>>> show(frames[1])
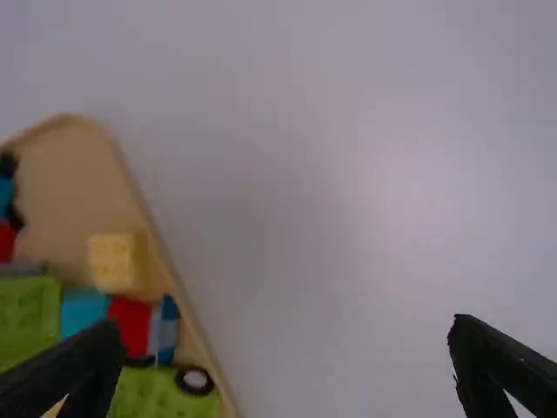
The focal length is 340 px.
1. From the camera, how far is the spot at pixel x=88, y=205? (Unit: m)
0.261 m
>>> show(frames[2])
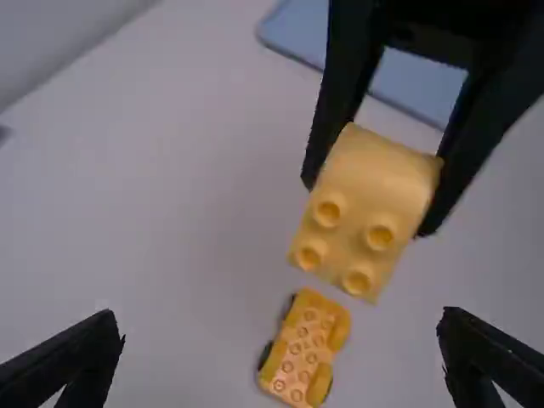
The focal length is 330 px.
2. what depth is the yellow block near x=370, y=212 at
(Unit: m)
0.094 m
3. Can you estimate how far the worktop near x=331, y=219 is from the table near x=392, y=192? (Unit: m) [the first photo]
0.047 m
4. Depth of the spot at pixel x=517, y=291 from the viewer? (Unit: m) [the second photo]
0.383 m
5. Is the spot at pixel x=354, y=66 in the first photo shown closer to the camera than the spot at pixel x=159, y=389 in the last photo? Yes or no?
Yes
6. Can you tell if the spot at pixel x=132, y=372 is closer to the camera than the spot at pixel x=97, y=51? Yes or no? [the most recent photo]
Yes
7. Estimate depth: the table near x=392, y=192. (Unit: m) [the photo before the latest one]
0.244 m
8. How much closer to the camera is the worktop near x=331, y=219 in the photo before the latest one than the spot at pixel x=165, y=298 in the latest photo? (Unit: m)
0.062 m
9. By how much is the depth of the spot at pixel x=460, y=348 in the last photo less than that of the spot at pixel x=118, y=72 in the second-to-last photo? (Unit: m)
0.170 m
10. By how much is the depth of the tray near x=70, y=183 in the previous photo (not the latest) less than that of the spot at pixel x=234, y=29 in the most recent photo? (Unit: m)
0.264 m
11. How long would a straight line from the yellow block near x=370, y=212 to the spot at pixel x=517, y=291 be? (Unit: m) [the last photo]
0.396 m
